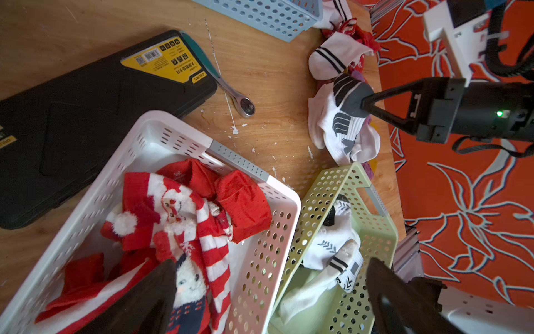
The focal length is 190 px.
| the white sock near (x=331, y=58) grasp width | 78 millimeters. |
